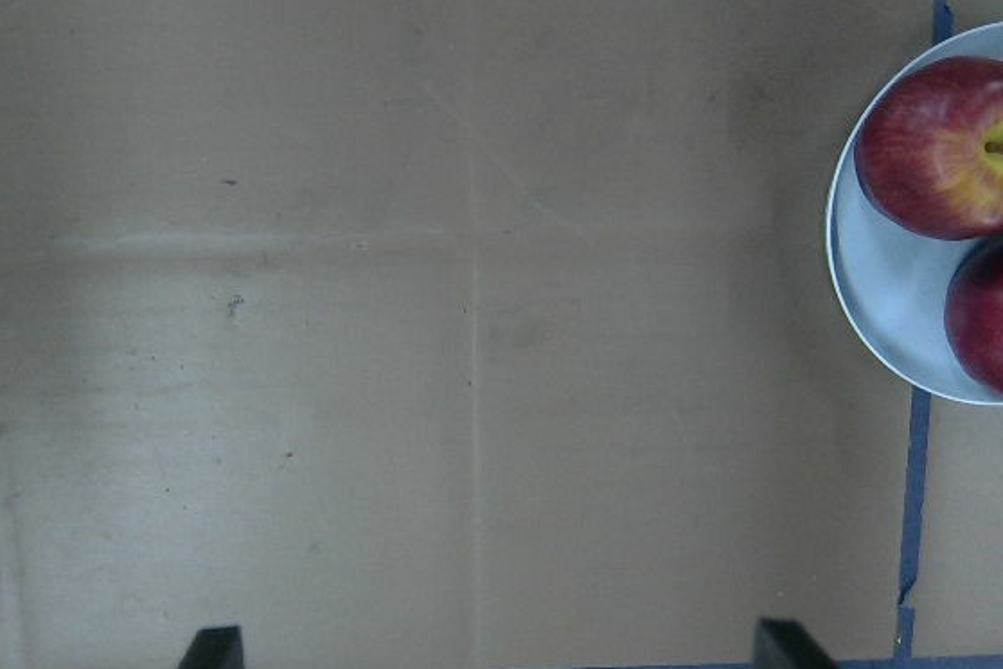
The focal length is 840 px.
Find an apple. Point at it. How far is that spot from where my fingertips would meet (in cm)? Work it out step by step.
Where the fingertips would meet: pixel (493, 645), depth ≈ 16.0 cm
Apple: pixel (928, 144), depth ≈ 34.2 cm
Forward = object depth - fingertip depth = 34.2 - 16.0 = 18.2 cm
Right of the fingertips ≈ 19.3 cm
Down from the fingertips ≈ -14.0 cm
Distance = √(forward² + right² + down²) = √(18.2² + 19.3² + (-14.0)²) = 30.0 cm
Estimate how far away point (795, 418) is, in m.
0.43
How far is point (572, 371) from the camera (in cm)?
42.6
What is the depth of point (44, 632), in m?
0.45
